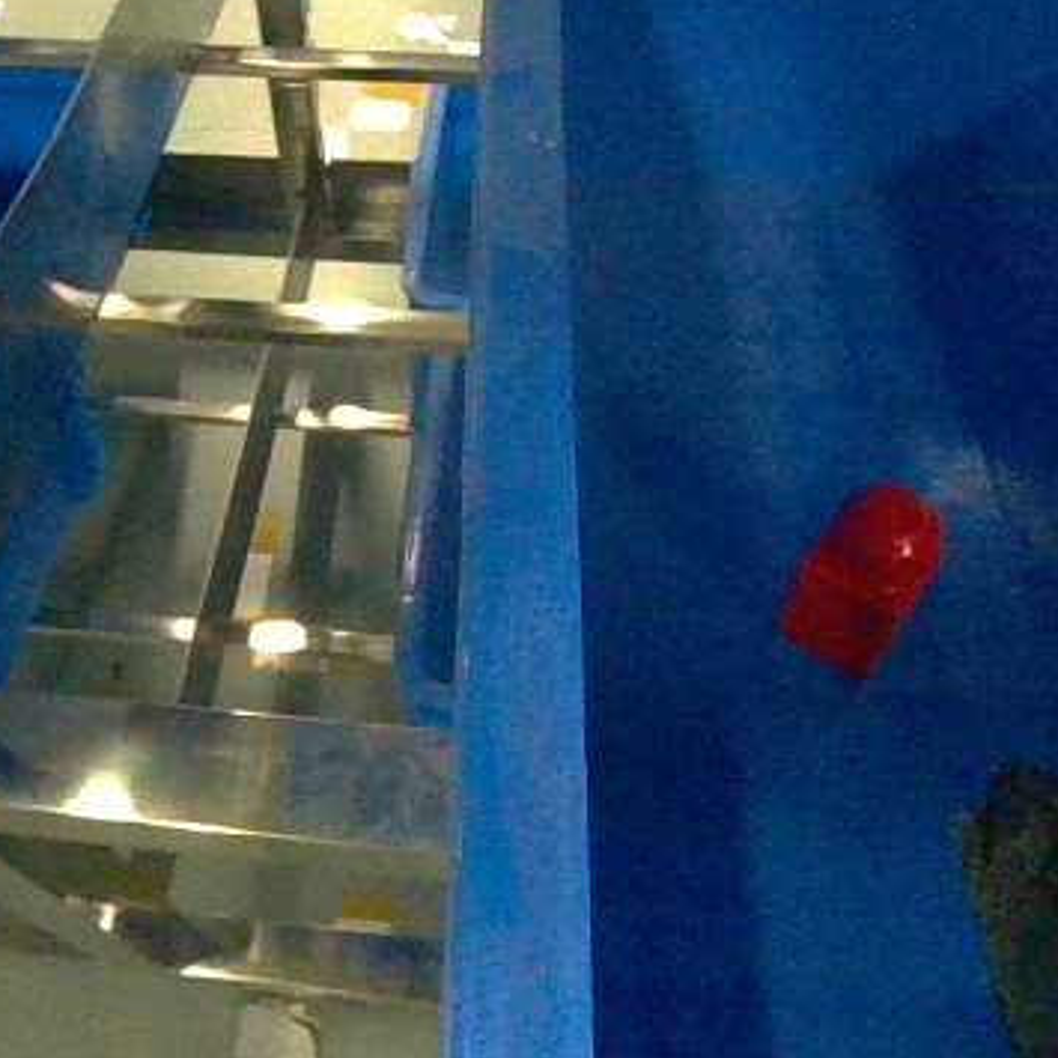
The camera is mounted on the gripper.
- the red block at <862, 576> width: 0.031 m
